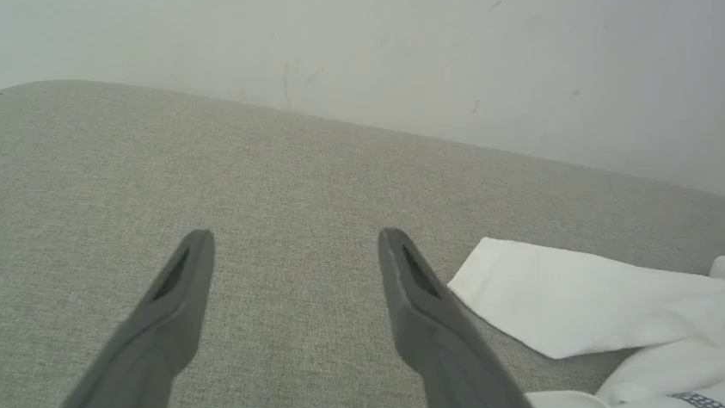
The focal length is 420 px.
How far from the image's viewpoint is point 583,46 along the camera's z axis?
1.831 feet

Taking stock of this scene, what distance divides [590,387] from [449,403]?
0.189m

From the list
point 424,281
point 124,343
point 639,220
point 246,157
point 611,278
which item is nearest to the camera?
point 124,343

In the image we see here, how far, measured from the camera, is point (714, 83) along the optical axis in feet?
1.971

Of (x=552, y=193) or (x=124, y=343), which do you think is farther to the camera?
(x=552, y=193)

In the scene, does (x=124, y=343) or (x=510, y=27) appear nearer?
(x=124, y=343)

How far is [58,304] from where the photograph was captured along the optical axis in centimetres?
18.7

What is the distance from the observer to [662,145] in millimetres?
659

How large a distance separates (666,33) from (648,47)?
0.025m

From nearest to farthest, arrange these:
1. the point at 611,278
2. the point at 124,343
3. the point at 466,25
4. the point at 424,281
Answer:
the point at 124,343, the point at 424,281, the point at 611,278, the point at 466,25

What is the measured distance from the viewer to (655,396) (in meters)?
0.184

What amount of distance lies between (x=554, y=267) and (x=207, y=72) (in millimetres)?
479

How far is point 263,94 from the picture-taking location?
0.570m

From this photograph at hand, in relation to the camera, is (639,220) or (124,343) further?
(639,220)

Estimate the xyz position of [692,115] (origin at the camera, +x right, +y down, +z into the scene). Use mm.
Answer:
(460, -124, 630)

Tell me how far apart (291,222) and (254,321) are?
0.254 feet

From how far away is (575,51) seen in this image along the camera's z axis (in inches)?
22.11

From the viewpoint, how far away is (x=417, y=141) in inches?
16.93

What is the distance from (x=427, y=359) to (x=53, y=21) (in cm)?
63.9

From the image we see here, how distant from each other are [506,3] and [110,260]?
1.678ft

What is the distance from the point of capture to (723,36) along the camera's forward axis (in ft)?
1.837

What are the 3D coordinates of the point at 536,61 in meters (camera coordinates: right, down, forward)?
(0.222, -0.184, 0.567)

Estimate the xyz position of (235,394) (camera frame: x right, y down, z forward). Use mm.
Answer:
(-54, 80, 176)
